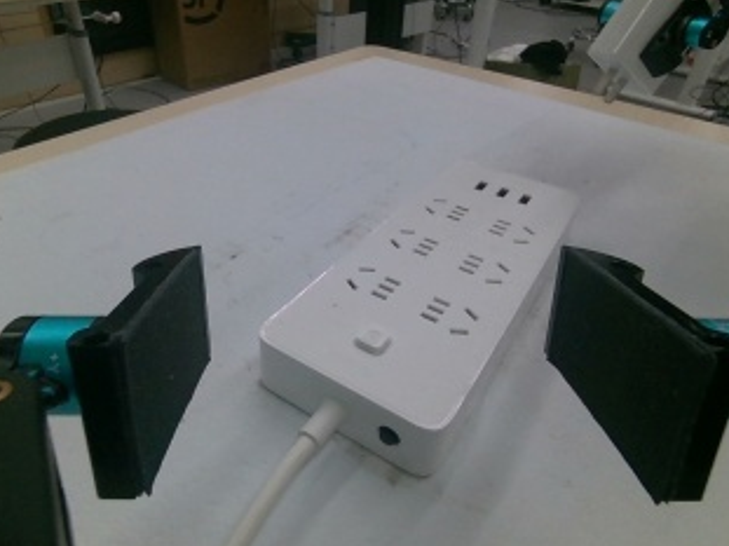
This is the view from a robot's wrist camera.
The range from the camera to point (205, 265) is 29.2 cm.
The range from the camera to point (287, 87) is 54.8 cm.
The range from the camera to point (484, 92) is 57.4 cm.
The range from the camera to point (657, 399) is 8.0 cm.
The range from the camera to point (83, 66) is 161.1 cm.
